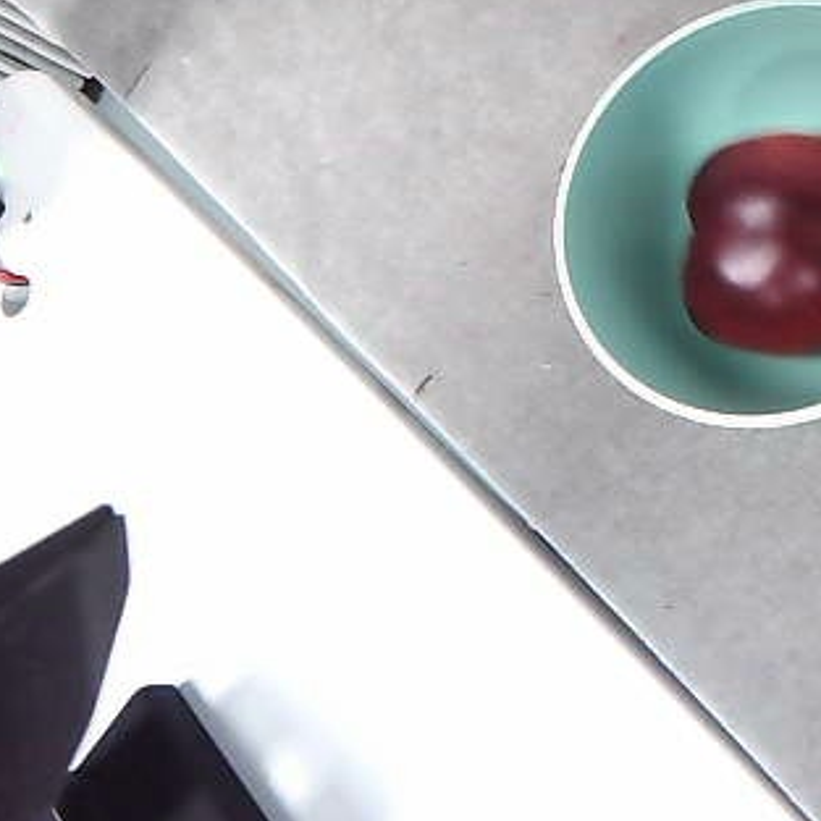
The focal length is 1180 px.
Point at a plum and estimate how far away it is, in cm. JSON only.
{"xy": [796, 245], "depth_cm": 30.8}
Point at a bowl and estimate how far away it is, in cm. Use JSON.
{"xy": [803, 53], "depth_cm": 34.4}
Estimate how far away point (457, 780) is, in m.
0.366
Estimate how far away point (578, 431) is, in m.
0.384
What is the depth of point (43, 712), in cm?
10.3
